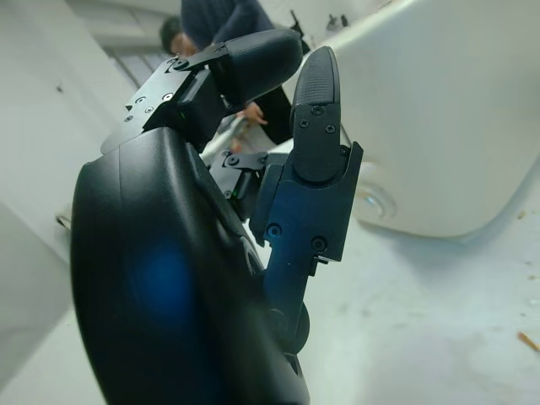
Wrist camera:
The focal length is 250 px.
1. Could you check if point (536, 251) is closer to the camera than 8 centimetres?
No.
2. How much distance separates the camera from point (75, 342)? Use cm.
42.4 centimetres.
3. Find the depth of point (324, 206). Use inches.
3.1 inches.
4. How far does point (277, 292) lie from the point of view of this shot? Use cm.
7.3 centimetres.
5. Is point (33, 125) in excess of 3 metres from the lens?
No.
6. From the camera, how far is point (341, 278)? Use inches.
8.8 inches.
